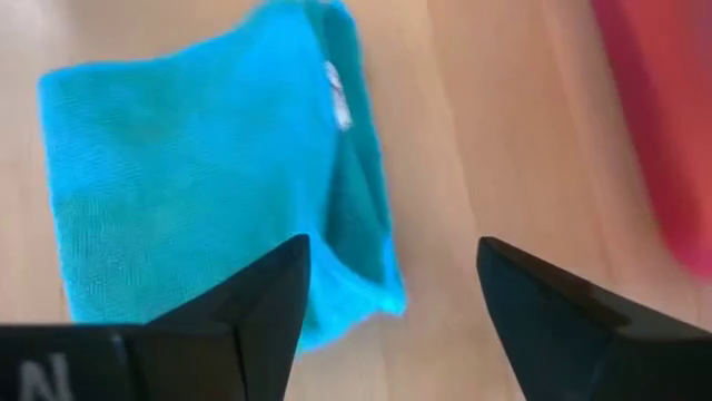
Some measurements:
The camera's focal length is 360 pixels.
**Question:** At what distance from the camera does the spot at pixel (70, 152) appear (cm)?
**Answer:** 15.8 cm

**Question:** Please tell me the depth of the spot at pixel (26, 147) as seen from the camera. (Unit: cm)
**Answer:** 18.9 cm

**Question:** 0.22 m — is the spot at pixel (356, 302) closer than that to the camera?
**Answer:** Yes

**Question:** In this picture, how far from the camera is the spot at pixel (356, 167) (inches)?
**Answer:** 6.0 in

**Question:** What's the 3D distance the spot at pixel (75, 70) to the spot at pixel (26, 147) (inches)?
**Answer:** 2.4 in

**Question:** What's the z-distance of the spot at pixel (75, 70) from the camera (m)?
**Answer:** 0.163 m

